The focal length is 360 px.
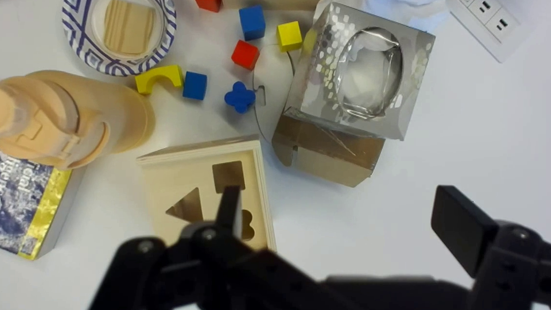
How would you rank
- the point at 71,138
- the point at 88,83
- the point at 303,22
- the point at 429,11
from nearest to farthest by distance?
the point at 71,138
the point at 88,83
the point at 429,11
the point at 303,22

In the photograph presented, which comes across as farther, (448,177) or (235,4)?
(448,177)

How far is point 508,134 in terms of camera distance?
56.4 cm

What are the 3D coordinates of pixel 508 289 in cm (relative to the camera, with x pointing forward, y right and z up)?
(8.5, 5.5, -3.2)

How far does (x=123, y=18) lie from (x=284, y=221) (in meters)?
0.376

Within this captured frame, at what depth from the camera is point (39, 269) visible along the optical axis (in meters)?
0.526

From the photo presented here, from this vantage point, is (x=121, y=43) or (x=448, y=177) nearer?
(x=121, y=43)

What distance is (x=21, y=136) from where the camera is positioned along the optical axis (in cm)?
28.0

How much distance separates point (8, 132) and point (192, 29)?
310mm

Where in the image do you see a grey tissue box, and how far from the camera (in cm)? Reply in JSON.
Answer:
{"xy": [369, 74], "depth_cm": 36.7}

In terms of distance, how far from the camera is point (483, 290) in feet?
0.273

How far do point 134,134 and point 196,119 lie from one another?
0.109 m

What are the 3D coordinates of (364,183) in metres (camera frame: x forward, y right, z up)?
(0.556, 0.139, -0.044)

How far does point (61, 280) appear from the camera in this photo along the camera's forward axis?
1.737ft

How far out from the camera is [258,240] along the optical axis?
1.395ft

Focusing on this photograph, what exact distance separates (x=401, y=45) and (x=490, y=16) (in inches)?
11.27

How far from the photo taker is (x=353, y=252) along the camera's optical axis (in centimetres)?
56.4

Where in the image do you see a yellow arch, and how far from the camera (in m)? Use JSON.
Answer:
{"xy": [159, 76], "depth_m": 0.501}

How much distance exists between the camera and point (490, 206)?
57.5 centimetres

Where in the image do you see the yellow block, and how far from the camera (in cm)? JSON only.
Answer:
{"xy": [289, 36], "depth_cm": 49.9}
